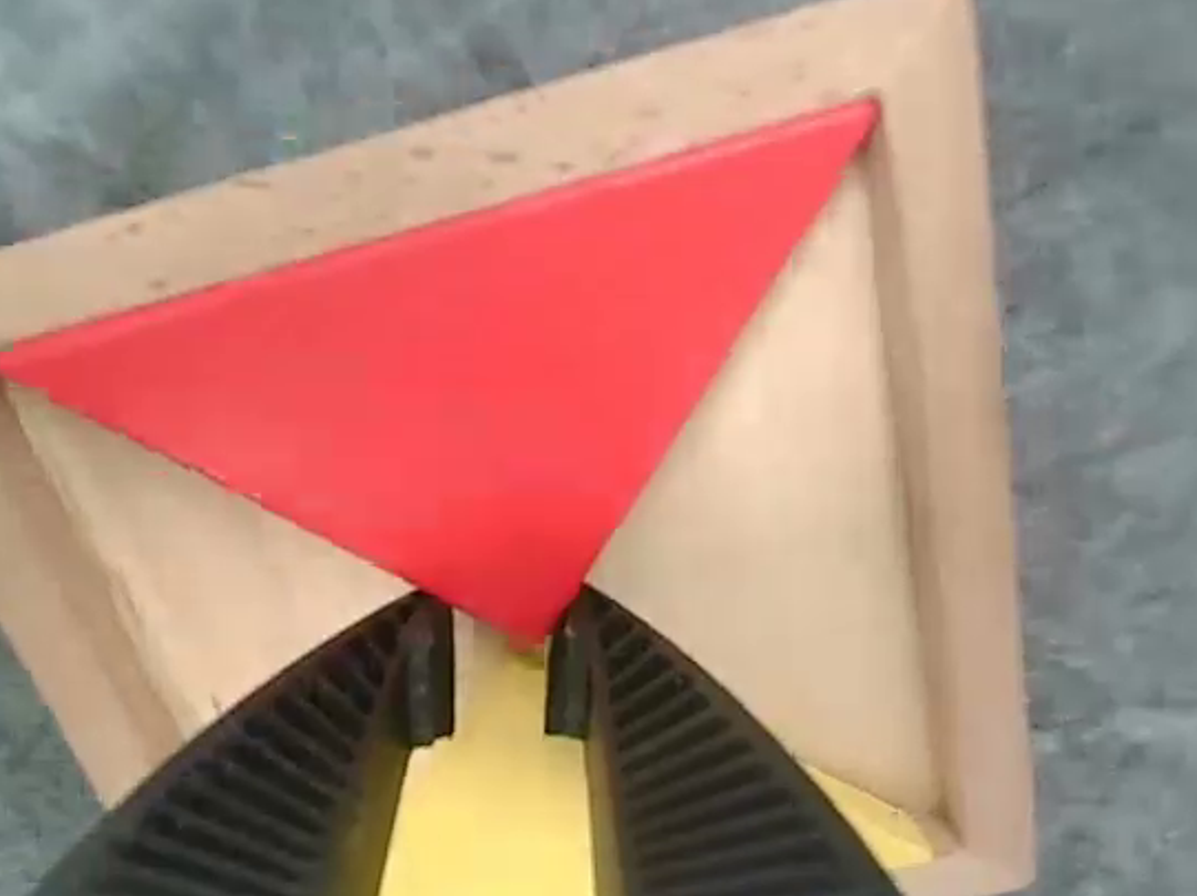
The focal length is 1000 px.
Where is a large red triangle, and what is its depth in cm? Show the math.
Position in the image: (465, 414)
Endpoints: (432, 224), (548, 628)
Size in pixels = √((548 − 432)² + (628 − 224)²) = 420 px
Actual size ≈ 5.8 cm
Depth = focal length × actual size / size in pixels = 1000 × 5.8 / 420 = 13.8 cm
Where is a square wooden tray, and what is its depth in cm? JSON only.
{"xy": [421, 149], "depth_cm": 12.4}
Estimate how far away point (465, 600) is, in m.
0.139
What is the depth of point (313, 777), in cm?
9.5
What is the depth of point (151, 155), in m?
0.125
